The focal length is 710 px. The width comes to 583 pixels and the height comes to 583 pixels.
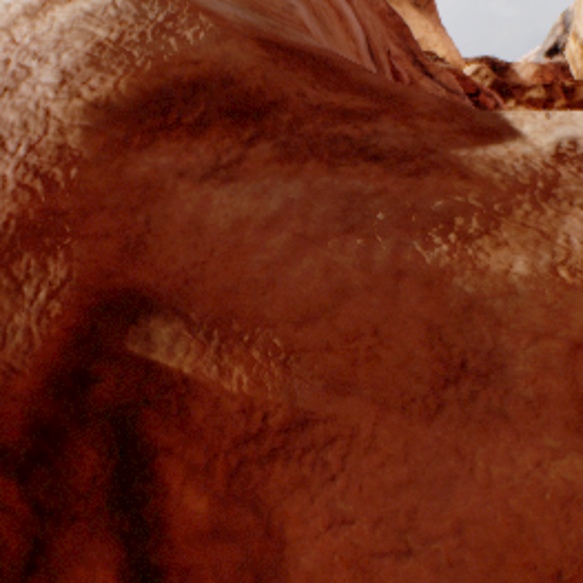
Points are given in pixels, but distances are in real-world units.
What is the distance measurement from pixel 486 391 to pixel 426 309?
1.38ft

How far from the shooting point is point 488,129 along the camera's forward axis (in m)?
4.10

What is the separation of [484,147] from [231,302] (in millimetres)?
1657

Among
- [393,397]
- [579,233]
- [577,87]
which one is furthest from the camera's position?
[577,87]

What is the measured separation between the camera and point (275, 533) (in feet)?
9.61

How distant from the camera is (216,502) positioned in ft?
9.78

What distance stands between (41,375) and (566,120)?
3.21 meters

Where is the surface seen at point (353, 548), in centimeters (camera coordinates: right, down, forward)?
(25, 105, 287)

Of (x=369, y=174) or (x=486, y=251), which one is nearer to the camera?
(x=486, y=251)

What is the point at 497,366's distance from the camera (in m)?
2.91

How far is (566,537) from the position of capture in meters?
2.73

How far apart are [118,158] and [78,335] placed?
93 cm

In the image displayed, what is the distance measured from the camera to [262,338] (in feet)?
9.92

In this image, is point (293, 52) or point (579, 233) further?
point (293, 52)

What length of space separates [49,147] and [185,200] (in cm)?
79

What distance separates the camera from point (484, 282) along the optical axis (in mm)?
3071

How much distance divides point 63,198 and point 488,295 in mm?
2037

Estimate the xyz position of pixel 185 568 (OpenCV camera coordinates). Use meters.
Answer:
(-0.46, 1.20, 3.03)

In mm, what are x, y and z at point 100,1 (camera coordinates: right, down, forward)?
(-1156, -1752, 4295)

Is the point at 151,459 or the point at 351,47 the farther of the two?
the point at 351,47

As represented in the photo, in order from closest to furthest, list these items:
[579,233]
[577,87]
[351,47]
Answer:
[579,233]
[351,47]
[577,87]

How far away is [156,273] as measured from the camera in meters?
3.22

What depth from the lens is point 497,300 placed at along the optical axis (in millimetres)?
3032
